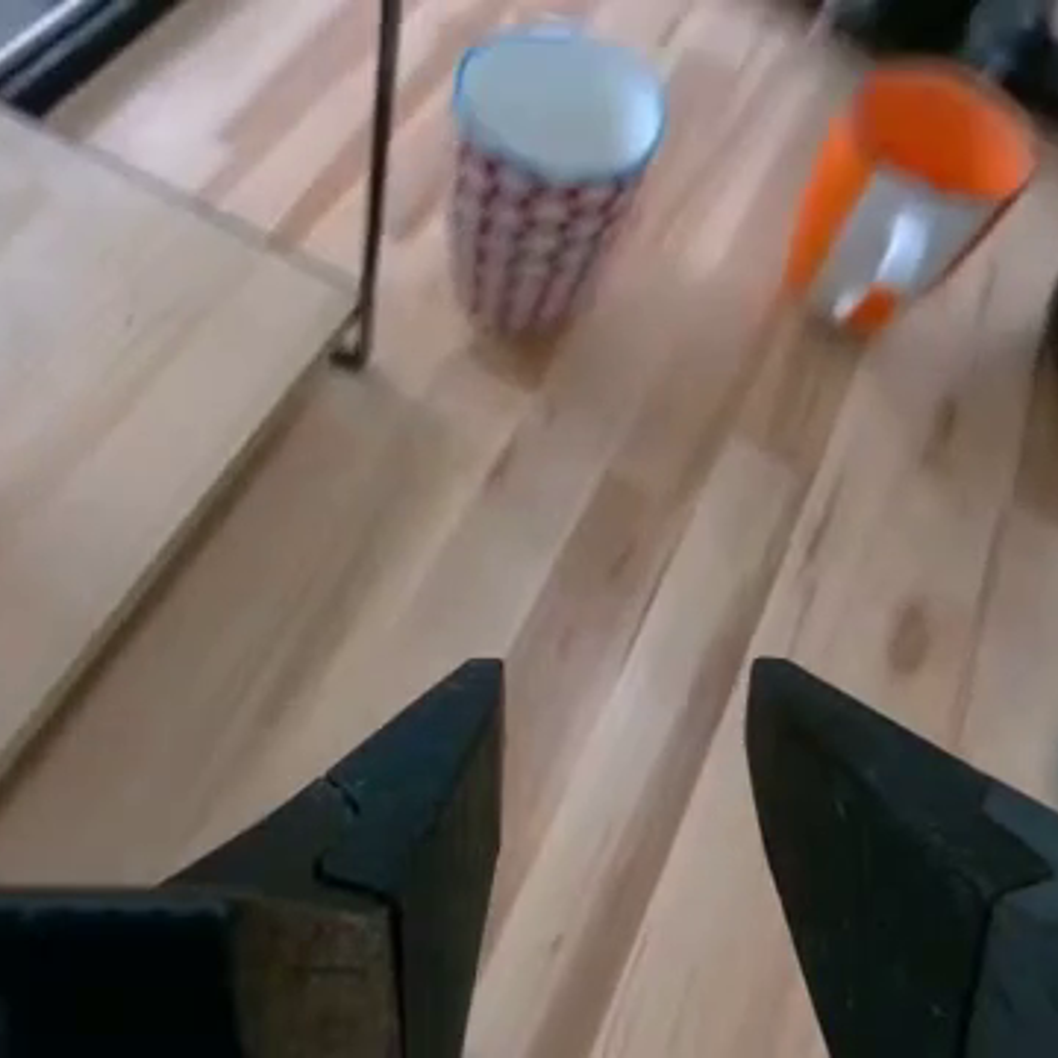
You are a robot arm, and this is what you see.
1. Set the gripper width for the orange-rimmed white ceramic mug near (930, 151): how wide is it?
7.8cm.
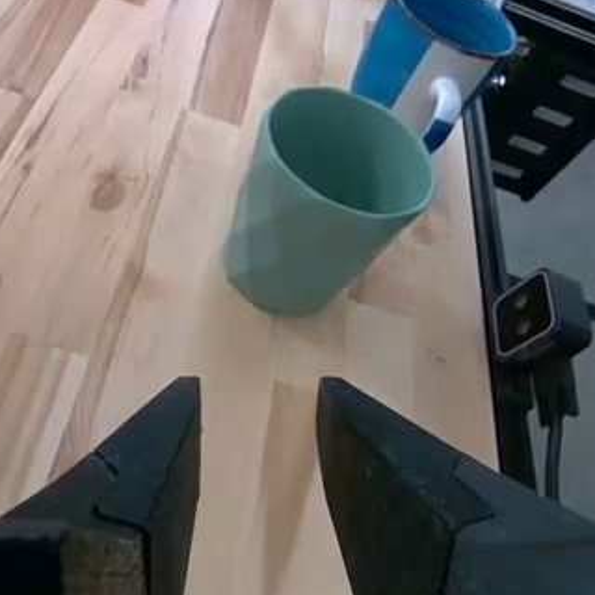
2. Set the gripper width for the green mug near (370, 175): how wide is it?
7.7cm.
